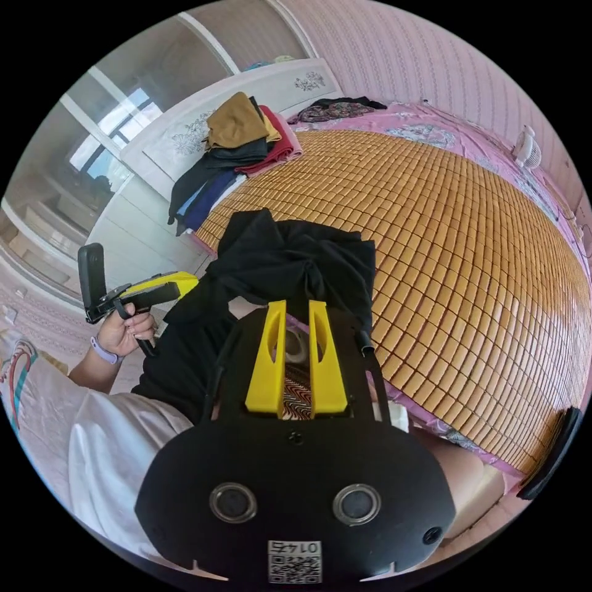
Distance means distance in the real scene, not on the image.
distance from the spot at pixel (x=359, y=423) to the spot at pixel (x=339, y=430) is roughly 7 mm
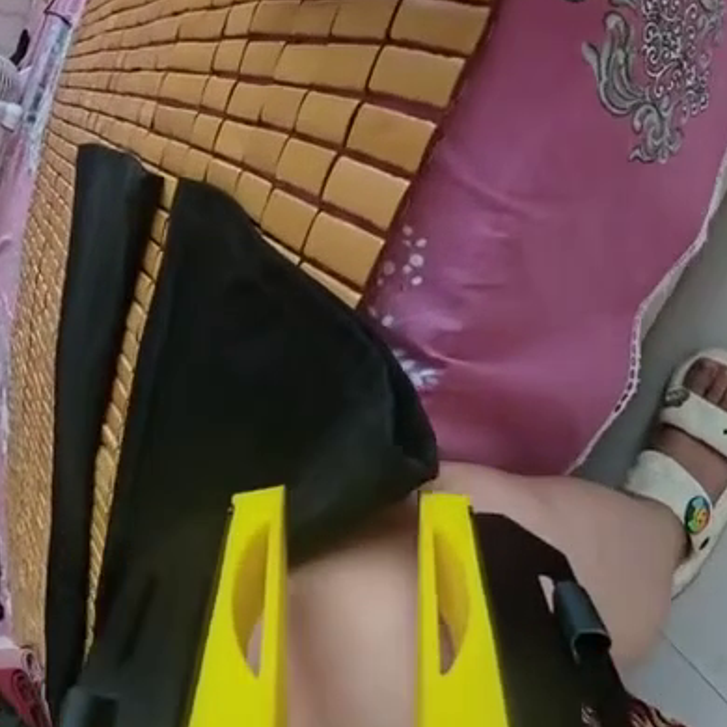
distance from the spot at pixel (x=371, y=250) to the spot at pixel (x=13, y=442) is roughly 853 mm
